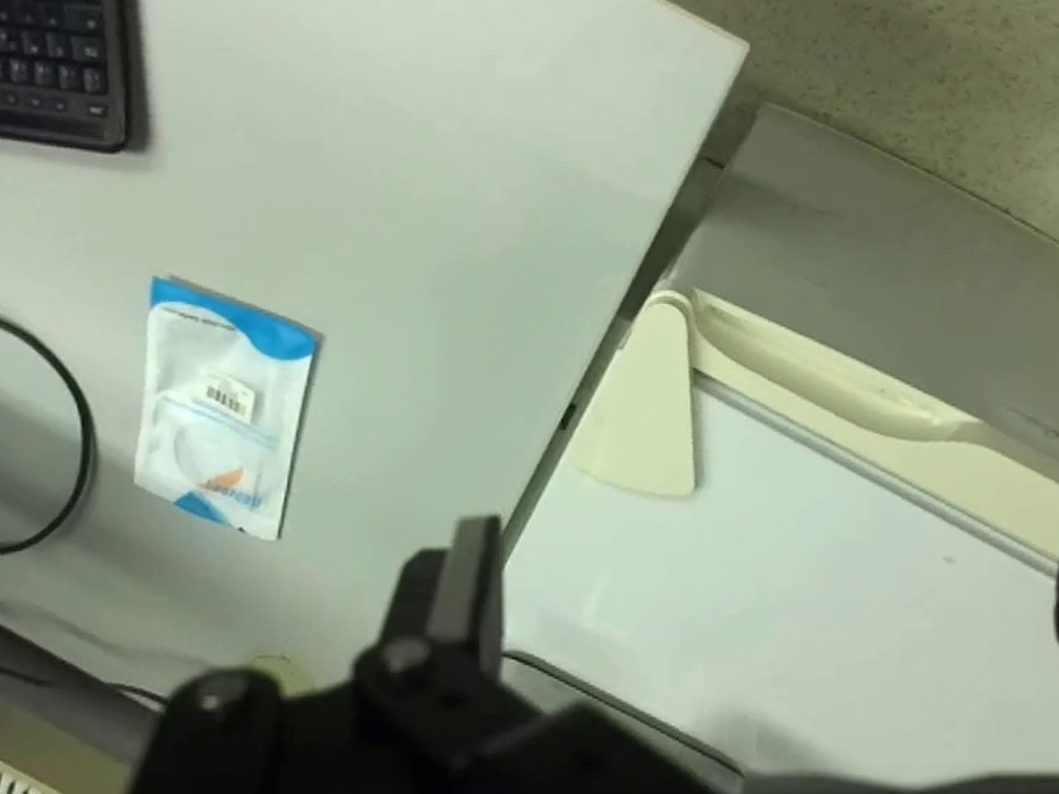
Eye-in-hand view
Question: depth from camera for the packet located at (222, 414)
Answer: About 72.9 cm from the camera.

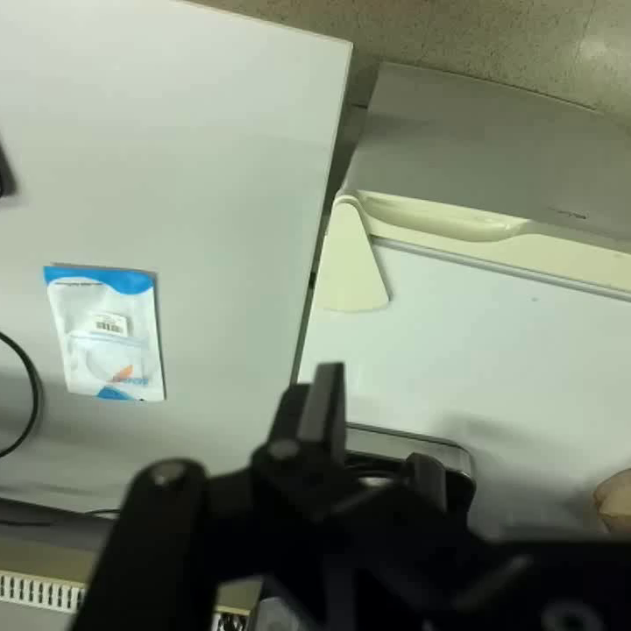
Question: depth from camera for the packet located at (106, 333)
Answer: About 75.6 cm from the camera.

